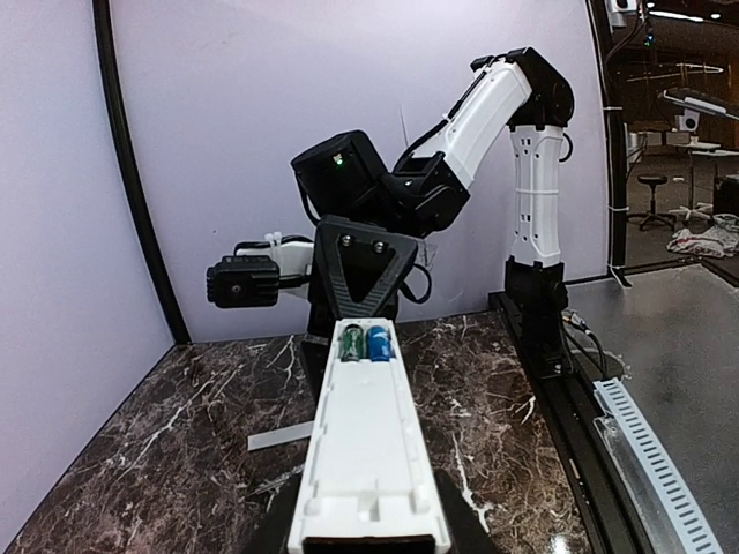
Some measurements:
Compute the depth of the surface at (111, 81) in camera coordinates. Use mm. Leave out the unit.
689
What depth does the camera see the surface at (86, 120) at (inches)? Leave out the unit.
25.3
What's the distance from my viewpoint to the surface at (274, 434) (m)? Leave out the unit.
0.512
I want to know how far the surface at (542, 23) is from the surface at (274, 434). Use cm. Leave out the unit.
84.2
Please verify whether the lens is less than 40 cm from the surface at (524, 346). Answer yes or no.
No.
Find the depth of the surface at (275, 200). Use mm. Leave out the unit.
777
